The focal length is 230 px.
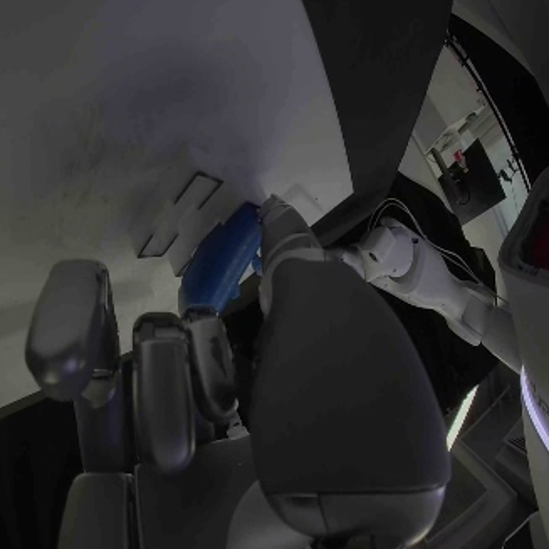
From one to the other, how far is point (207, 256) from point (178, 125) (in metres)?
0.062

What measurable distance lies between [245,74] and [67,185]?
74 millimetres

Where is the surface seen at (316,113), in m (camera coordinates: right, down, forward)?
(0.026, -0.075, 0.121)

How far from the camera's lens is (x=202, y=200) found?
4.14 inches

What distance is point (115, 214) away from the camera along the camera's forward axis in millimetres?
87

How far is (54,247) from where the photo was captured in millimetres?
71

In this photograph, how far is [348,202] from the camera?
1.181ft

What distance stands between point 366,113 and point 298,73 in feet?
0.291

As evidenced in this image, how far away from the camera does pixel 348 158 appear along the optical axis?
0.666ft

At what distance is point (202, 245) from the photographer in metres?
0.129

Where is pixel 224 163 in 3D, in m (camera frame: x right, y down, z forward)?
(-0.025, -0.047, 0.112)

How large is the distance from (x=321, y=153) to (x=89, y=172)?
5.96 inches

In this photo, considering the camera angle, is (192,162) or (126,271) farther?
(126,271)

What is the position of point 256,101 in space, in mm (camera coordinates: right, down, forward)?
(-7, -61, 90)

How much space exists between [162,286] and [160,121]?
14.1 cm

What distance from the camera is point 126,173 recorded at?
0.250 ft

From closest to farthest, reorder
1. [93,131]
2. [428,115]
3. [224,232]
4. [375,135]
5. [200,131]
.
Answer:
[93,131] < [200,131] < [224,232] < [375,135] < [428,115]

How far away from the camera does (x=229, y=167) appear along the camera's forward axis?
11.6 centimetres

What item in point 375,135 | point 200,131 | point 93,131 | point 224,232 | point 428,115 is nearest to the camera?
point 93,131

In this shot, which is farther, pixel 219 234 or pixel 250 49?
pixel 219 234

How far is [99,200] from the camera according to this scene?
0.248ft

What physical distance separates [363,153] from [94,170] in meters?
0.226

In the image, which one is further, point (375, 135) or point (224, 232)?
point (375, 135)
